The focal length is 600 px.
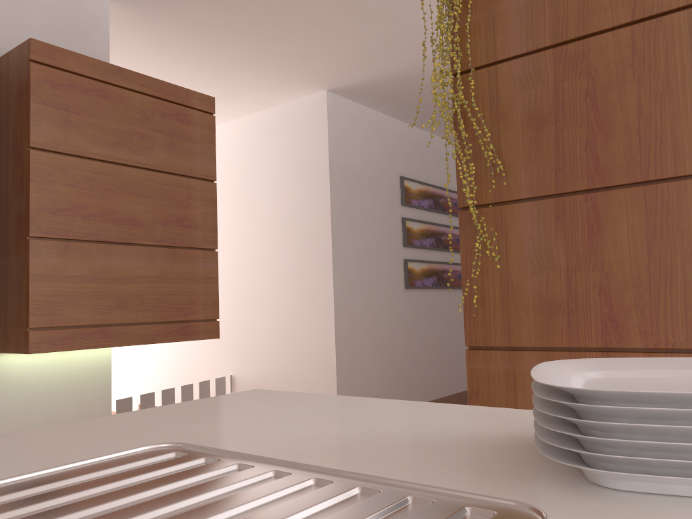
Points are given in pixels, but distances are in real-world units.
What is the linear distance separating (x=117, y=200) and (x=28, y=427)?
3.38 feet

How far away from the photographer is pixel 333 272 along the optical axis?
424cm

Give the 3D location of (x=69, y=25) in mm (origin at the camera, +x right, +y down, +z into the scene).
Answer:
(-1298, -1098, 2811)

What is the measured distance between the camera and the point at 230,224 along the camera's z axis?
4.91 meters

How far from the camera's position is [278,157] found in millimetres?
4603

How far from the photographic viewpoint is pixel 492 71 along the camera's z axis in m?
1.69

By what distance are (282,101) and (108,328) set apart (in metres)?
2.60

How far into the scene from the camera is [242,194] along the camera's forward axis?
15.9ft

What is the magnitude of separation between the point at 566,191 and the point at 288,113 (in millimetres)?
3303

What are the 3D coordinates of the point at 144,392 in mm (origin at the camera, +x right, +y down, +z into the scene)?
(-1856, 1232, 5533)

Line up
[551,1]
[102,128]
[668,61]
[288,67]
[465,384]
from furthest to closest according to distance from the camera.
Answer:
[465,384]
[288,67]
[102,128]
[551,1]
[668,61]

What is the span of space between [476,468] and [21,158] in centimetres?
233

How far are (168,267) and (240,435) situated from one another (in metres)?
2.19

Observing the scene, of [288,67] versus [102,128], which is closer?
[102,128]

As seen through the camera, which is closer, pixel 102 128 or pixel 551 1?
pixel 551 1

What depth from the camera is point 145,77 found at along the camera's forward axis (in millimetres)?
2686

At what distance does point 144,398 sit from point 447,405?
3.49 metres

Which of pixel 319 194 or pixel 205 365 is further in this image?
pixel 205 365

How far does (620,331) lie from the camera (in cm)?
146

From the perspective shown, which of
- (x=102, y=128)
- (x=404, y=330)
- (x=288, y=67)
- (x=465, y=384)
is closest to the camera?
(x=102, y=128)

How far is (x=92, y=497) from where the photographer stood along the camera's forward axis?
446mm

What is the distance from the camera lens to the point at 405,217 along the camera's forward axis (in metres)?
5.03

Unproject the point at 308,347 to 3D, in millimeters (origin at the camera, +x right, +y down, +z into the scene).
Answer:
(-272, 639, 4340)
